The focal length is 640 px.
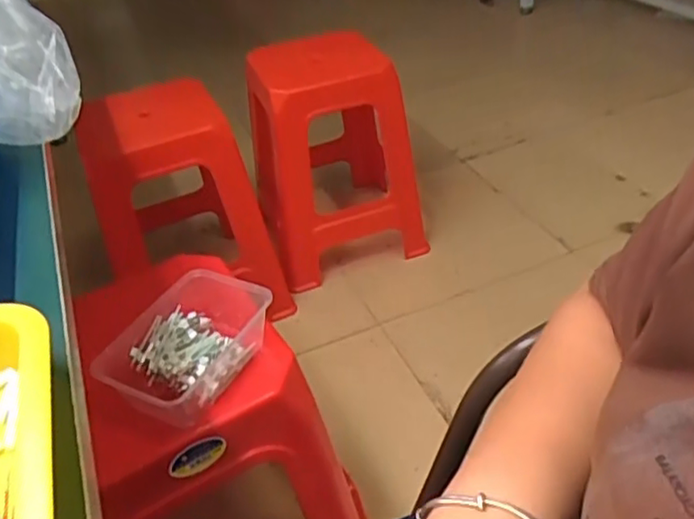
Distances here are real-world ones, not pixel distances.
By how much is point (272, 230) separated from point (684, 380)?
116.5 centimetres

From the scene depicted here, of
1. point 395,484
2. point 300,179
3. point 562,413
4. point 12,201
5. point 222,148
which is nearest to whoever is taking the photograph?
point 562,413

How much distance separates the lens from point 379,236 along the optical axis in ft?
4.679

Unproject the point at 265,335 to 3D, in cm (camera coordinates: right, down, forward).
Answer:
(-8.9, 8.3, 70.2)

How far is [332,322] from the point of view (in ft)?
4.305

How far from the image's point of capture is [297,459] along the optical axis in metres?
0.703

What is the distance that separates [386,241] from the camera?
4.751 feet

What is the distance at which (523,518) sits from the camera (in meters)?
0.289

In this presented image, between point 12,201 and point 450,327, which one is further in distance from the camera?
point 450,327

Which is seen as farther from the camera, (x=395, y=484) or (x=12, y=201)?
(x=395, y=484)

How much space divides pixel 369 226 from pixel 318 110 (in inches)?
11.20

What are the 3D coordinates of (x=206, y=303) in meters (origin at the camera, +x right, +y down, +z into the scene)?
(-0.158, 0.050, 0.726)

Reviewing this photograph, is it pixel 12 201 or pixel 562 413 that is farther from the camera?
pixel 12 201

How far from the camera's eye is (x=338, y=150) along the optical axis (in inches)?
63.74

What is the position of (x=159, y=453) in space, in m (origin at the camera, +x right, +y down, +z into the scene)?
(-0.182, 0.188, 0.624)

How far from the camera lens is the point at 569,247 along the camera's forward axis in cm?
142.8

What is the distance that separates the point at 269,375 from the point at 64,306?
30.4 cm

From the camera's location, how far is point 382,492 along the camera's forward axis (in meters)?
1.057

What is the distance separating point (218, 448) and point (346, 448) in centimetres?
46.1

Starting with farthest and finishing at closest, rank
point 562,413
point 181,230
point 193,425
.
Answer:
point 181,230
point 193,425
point 562,413

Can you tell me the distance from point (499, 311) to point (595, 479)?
110.7 centimetres

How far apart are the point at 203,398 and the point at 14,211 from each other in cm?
25.5

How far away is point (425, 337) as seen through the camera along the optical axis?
1.304 metres
